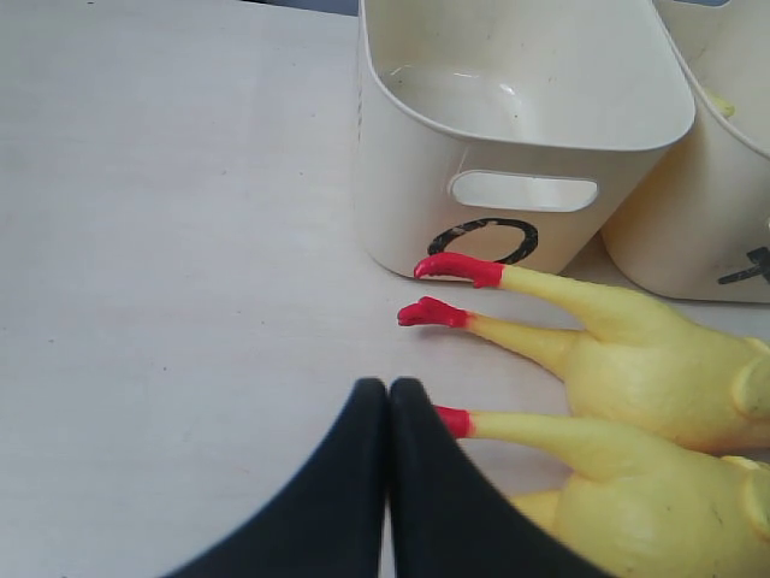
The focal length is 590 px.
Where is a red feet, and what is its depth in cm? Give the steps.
Pixel: (485, 273)
Edge pixels: (419, 262), (501, 276)
Size in the image = √((501 − 419)² + (276 − 262)²) = 83 px
True size ≈ 4.5 cm
Distance from the camera = focal length × true size ÷ size in the image = 590 × 4.5 ÷ 83 = 32.0 cm
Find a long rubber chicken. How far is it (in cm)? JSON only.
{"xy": [664, 373], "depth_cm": 28.9}
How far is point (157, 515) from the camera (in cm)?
29.4
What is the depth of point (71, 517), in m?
0.288
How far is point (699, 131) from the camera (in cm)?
32.5
